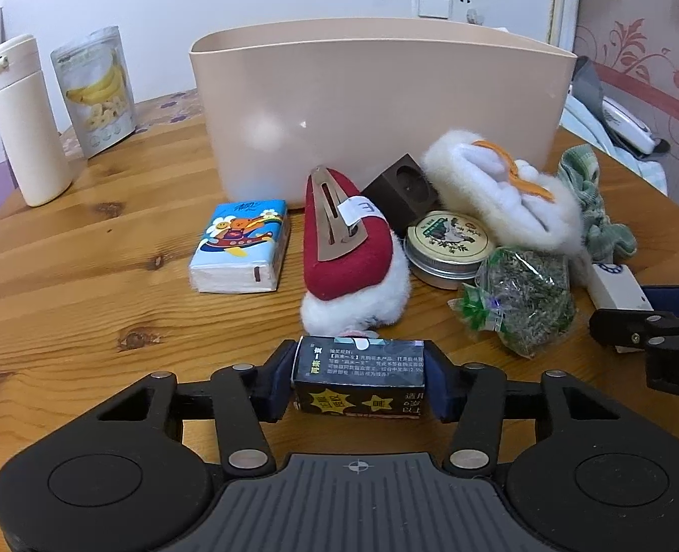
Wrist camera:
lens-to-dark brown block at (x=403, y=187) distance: 20.8 cm
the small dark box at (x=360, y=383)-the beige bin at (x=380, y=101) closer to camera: the small dark box
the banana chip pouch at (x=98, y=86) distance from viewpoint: 35.2 cm
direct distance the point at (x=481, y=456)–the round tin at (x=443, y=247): 14.6 cm
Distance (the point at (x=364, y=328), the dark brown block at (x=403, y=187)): 8.9 cm
